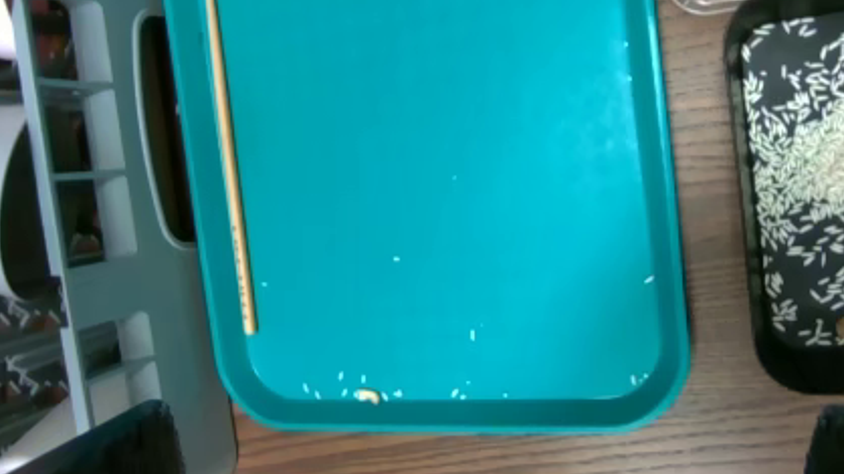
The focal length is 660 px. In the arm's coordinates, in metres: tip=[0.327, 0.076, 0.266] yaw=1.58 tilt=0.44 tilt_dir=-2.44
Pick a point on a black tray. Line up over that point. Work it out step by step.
Black tray: at (762, 323)
Spot straight below the gripper: (638, 219)
Offset right in the picture ≈ 0.065 m
Offset up in the picture ≈ -0.052 m
Picture right, in the arm's axes = (cos(yaw), sin(yaw)) = (cos(1.58), sin(1.58)) = (-0.009, 1.000)
Picture up, in the arm's axes = (-sin(yaw), cos(yaw)) = (-1.000, -0.009)
Move = offset right × picture right + offset up × picture up = 0.065 × (-0.009, 1.000) + (-0.052) × (-1.000, -0.009) = (0.051, 0.065) m
Goal = tip + move = (0.327, 0.076) + (0.051, 0.065) = (0.378, 0.141) m
Distance to move = √(0.051² + 0.065²) = 0.083 m
Lined up before the move (within 0.02 m)? 0.083 ≥ 0.02, so no
